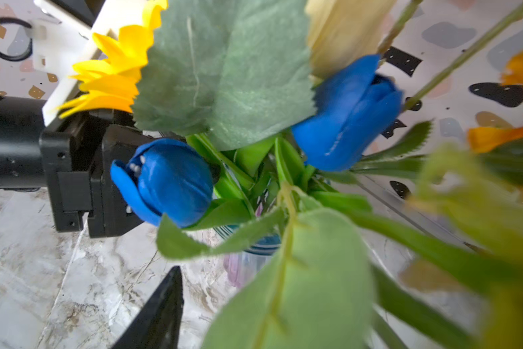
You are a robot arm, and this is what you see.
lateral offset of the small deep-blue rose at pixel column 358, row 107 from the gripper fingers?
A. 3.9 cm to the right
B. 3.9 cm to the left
A
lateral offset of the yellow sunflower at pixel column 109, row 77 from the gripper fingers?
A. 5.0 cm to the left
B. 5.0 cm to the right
A
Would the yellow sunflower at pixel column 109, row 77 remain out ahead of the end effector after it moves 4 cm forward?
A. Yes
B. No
B
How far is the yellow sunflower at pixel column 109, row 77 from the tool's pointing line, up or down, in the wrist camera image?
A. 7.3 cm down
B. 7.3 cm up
B
